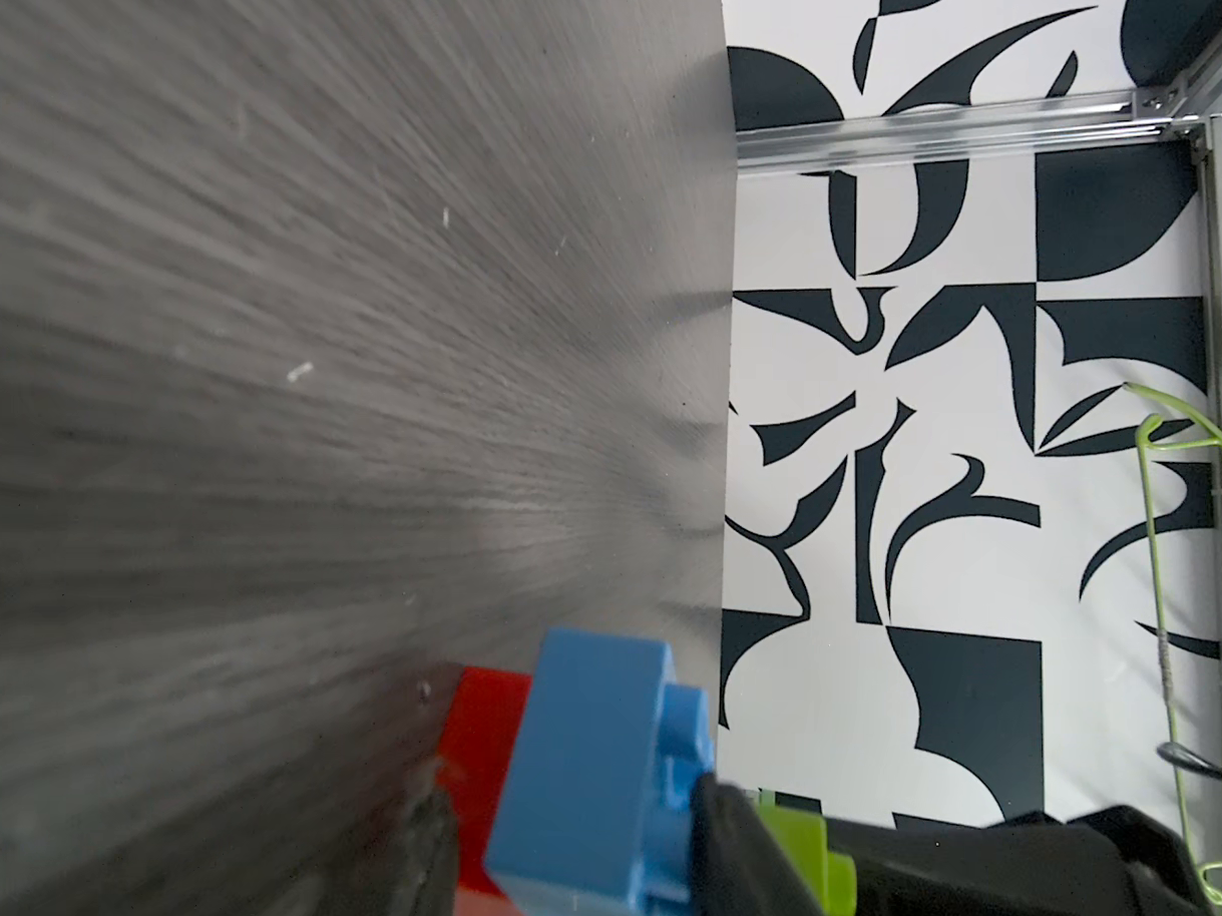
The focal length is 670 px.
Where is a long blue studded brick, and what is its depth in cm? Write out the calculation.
Position in the image: (618, 738)
Endpoints: (502, 799), (689, 820)
Size in pixels = √((689 - 502)² + (820 - 799)²) = 188 px
Physical size ≈ 2.4 cm
Depth = focal length · physical size / size in pixels = 670 · 2.4 / 188 = 8.6 cm
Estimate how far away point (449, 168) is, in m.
0.106
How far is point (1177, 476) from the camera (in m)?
0.608
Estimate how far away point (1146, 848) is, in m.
0.145
